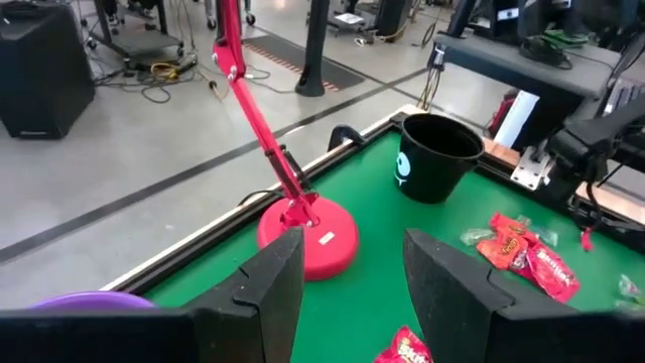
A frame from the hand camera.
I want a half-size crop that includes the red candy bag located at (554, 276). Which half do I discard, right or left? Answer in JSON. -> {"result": "left"}
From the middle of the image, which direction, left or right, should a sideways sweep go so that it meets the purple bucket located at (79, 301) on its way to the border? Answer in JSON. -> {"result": "left"}
